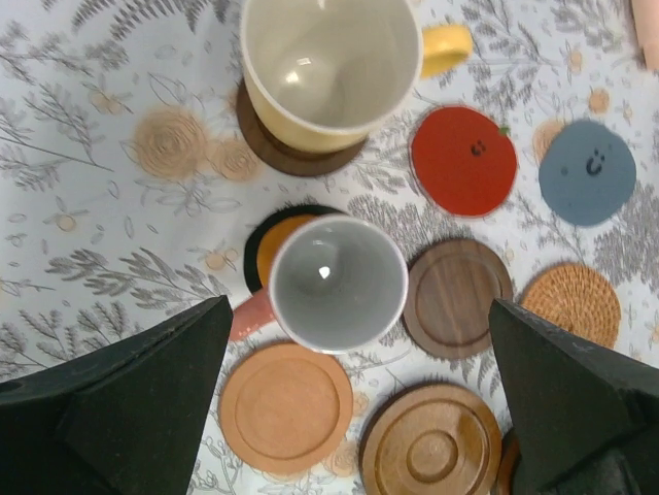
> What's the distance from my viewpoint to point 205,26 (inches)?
11.3 in
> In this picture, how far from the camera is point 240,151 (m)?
0.294 m
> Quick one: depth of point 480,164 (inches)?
12.6 in
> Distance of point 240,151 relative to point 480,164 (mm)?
171 mm
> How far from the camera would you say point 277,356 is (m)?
0.298 m
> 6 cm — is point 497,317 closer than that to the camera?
no
